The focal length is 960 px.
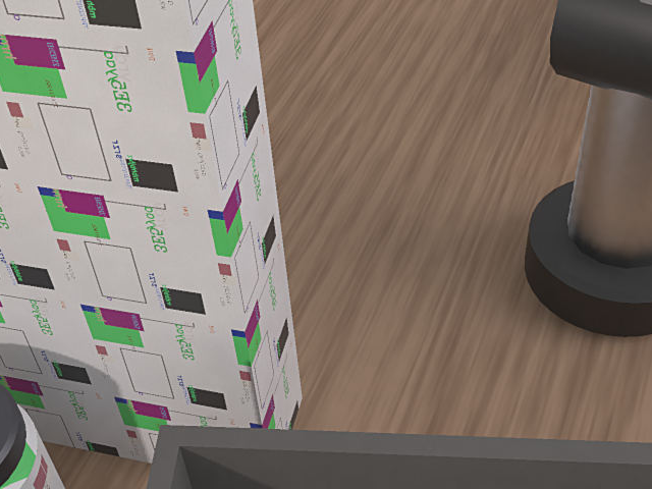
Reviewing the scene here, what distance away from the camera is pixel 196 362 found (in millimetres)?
396

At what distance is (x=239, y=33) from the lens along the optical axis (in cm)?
31.7

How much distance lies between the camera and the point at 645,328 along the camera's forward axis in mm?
500

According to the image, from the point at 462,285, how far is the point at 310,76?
0.723 feet

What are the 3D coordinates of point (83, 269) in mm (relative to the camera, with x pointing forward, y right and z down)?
(369, -94, 10)

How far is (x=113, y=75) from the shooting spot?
293mm

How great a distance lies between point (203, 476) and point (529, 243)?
0.25 meters

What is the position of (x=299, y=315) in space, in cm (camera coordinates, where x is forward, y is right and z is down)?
(53.2, -1.5, 3.9)

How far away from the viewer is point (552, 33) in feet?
1.37

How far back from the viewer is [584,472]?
329 millimetres

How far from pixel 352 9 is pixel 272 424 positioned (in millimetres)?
404

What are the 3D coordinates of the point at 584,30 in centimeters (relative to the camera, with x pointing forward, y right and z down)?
(40.9, 10.8, -9.0)

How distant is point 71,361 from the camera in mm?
420

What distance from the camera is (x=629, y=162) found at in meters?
0.45

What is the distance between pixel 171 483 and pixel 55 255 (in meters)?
0.10

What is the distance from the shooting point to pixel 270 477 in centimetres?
34.7

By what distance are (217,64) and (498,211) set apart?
31.3 centimetres
